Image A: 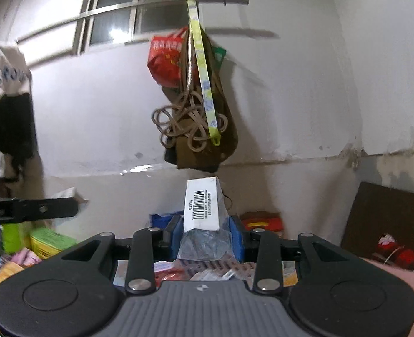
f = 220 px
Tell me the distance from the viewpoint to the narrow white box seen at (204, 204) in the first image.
About 14.1 cm.
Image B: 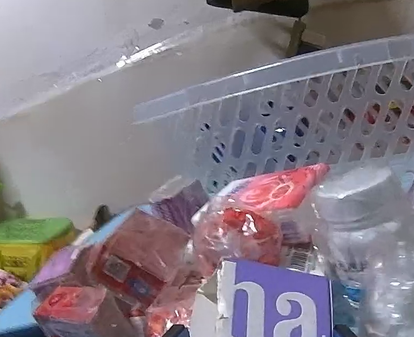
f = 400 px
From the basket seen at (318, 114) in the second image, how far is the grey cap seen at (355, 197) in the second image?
~11.9 cm
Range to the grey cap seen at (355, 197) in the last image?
15.6 cm, roughly.
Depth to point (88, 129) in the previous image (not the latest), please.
Depth: 101.1 cm.
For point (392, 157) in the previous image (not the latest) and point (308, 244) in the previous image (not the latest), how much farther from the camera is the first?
By about 69.7 cm.
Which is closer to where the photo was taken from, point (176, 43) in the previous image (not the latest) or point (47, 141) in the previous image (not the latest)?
Point (176, 43) in the previous image (not the latest) is nearer the lens.
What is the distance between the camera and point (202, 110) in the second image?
Estimated at 29.5 cm.
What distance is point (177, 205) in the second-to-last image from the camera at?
103.3 cm from the camera.
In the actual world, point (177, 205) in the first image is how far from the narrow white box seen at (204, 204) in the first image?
Estimated: 91.7 cm.
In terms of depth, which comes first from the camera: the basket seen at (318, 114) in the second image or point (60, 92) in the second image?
The basket seen at (318, 114) in the second image is the nearer one.
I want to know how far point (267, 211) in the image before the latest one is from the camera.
Its depth is about 104.3 cm.
